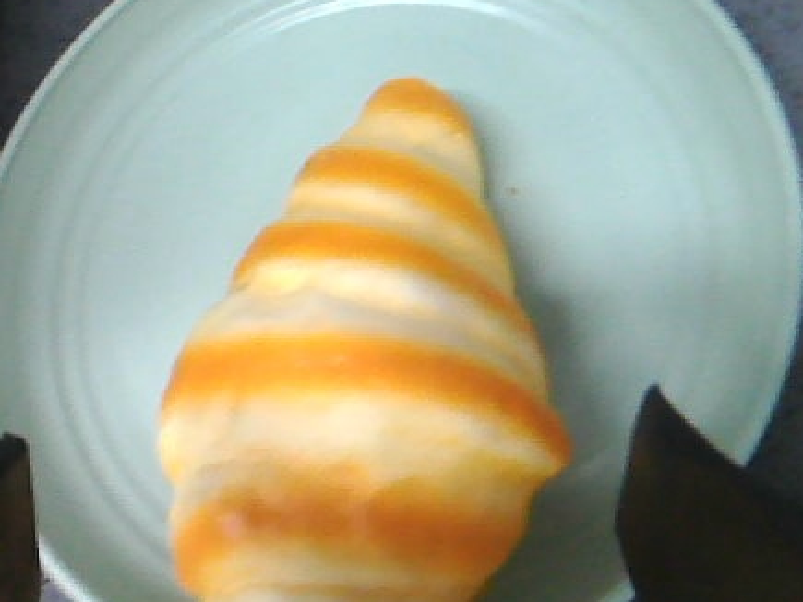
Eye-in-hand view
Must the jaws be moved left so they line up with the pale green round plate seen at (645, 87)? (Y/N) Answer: N
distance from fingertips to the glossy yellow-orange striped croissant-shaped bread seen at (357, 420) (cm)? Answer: 4.5 cm
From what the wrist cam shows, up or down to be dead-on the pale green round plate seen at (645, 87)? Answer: up
